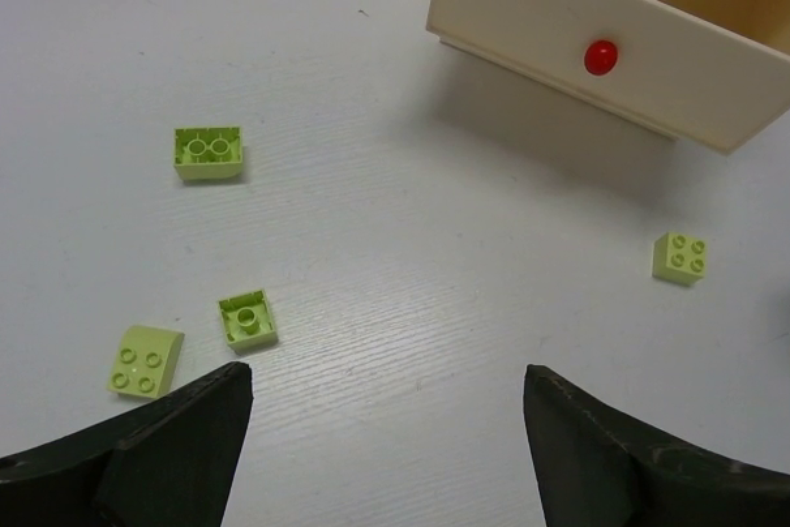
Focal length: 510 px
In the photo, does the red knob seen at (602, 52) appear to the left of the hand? No
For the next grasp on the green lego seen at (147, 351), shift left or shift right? Left
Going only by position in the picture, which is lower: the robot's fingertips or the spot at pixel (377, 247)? The robot's fingertips
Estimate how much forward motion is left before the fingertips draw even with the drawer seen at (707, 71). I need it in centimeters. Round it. ~22 cm
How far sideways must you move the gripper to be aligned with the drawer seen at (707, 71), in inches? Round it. Right by 7 in
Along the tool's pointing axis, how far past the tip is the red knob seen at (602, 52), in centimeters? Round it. ~23 cm
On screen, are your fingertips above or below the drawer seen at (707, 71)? Below
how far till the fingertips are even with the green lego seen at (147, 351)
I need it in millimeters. ~107 mm
